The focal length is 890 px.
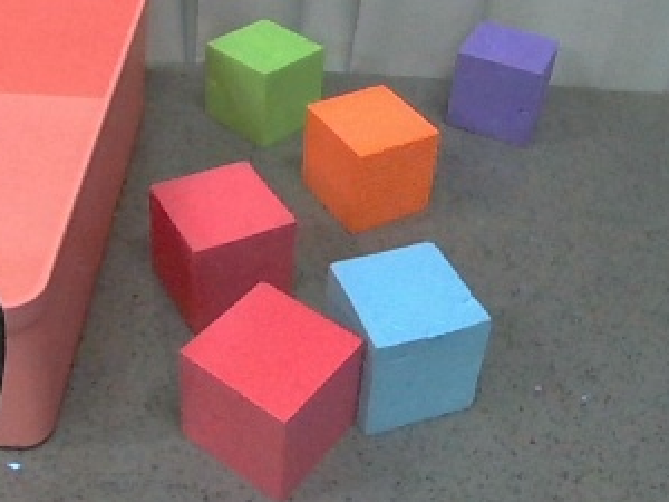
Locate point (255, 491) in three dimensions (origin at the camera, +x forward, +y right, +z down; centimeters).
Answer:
(41.3, -3.6, 10.7)

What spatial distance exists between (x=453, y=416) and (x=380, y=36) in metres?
0.351

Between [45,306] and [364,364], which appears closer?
[45,306]

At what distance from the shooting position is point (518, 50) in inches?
25.20

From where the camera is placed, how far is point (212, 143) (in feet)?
2.060

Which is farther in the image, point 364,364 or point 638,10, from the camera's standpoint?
point 638,10

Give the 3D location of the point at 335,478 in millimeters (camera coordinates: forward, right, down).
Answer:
(423, 0, 103)

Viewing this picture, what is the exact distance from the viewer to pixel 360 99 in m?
0.571

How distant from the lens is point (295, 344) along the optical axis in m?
0.404

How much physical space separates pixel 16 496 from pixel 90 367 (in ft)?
0.263

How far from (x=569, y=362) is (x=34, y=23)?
0.422 metres

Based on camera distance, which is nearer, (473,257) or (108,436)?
(108,436)

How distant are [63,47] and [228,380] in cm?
34.6

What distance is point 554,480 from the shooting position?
0.435m

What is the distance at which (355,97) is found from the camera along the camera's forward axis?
570 mm

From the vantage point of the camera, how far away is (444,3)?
68.3 cm

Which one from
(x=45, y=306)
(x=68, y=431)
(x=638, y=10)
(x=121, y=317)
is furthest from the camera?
(x=638, y=10)

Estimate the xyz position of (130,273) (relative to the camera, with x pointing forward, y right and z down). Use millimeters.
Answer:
(517, -119, 13)

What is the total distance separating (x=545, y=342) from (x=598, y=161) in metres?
0.200

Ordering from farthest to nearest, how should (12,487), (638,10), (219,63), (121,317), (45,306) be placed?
1. (638,10)
2. (219,63)
3. (121,317)
4. (12,487)
5. (45,306)

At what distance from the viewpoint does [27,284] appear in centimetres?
49.7

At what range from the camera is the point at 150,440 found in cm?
42.9

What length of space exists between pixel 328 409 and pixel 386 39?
38.2cm
